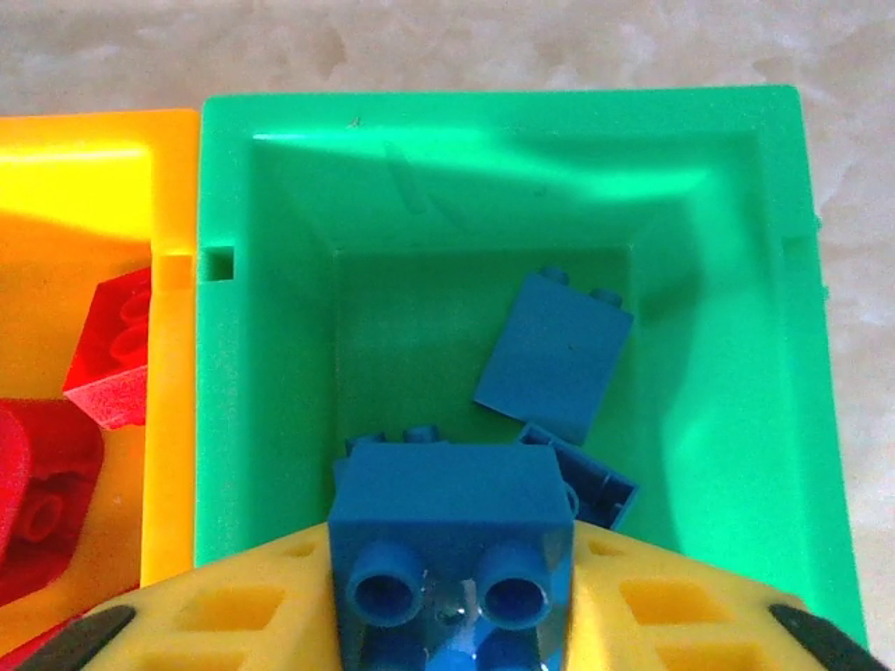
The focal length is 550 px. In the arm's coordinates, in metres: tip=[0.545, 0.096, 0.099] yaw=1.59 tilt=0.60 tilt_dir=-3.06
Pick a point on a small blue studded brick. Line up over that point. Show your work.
Small blue studded brick: at (450, 510)
Spot straight below the gripper: (451, 549)
Offset right in the image ≈ 0.001 m
Offset up in the image ≈ 0.010 m
Image right, in the arm's axes = (cos(yaw), sin(yaw)) = (cos(1.59), sin(1.59)) = (-0.019, 1.000)
Image up, in the arm's axes = (-sin(yaw), cos(yaw)) = (-1.000, -0.019)
Move = offset right × image right + offset up × image up = 0.001 × (-0.019, 1.000) + 0.010 × (-1.000, -0.019) = (-0.010, 0.001) m
Target = tip + move = (0.545, 0.096) + (-0.010, 0.001) = (0.535, 0.097) m
Distance to move = √((-0.010)² + 0.001²) = 0.010 m
Lined up already (within 0.02 m)? 0.010 < 0.02, so yes
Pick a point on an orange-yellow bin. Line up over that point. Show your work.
Orange-yellow bin: at (84, 182)
Spot straight below the gripper: (451, 549)
Offset right in the image ≈ -0.082 m
Offset up in the image ≈ 0.075 m
Image right, in the arm's axes = (cos(yaw), sin(yaw)) = (cos(1.59), sin(1.59)) = (-0.019, 1.000)
Image up, in the arm's axes = (-sin(yaw), cos(yaw)) = (-1.000, -0.019)
Move = offset right × image right + offset up × image up = -0.082 × (-0.019, 1.000) + 0.075 × (-1.000, -0.019) = (-0.073, -0.083) m
Target = tip + move = (0.545, 0.096) + (-0.073, -0.083) = (0.472, 0.013) m
Distance to move = √((-0.073)² + (-0.083)²) = 0.111 m
Lined up already (within 0.02 m)? 0.111 ≥ 0.02, so no
